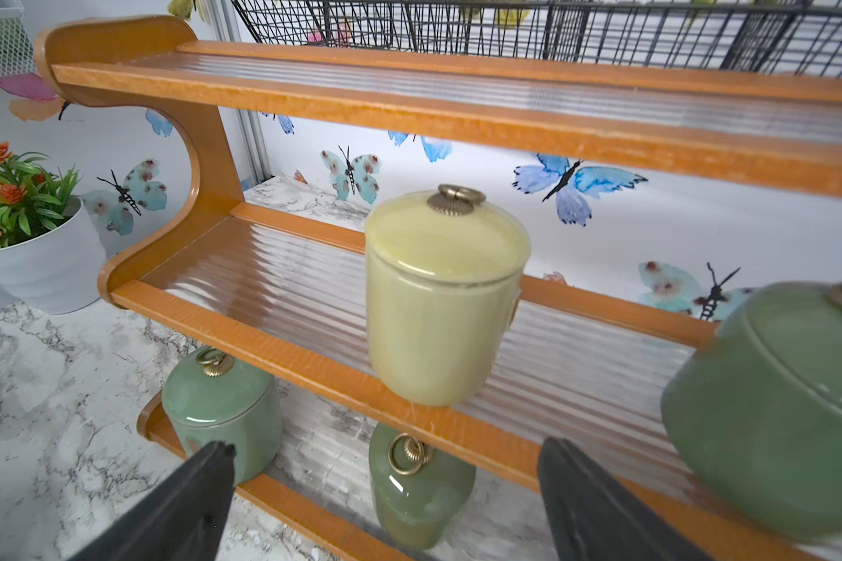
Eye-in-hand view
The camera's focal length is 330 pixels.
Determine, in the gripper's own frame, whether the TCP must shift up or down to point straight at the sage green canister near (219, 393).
down
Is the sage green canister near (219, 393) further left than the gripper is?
Yes
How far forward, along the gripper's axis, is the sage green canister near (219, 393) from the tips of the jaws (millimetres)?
111
